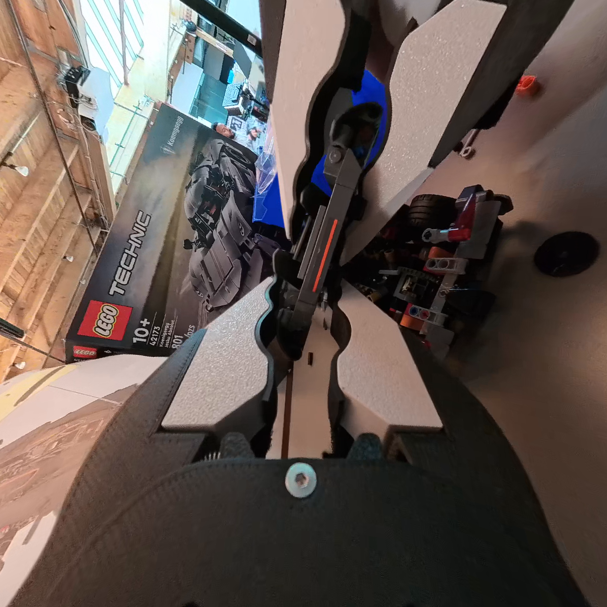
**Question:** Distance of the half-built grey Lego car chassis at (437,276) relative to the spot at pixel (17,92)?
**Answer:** About 503.7 cm, straight-line.

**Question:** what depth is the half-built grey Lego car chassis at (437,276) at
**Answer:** I'd estimate 16.1 cm.

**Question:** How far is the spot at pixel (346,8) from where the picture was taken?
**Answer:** The camera is 8.3 cm from the spot at pixel (346,8).

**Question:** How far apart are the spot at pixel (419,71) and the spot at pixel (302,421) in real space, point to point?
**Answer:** It comes to 32.6 cm.

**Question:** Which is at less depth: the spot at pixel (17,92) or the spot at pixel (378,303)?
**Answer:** The spot at pixel (378,303), by the look of it.

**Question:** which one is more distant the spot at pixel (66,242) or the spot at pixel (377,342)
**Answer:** the spot at pixel (66,242)

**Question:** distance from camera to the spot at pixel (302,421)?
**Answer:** 31.8 cm or so.

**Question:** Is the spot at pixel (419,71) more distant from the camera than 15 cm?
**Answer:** no

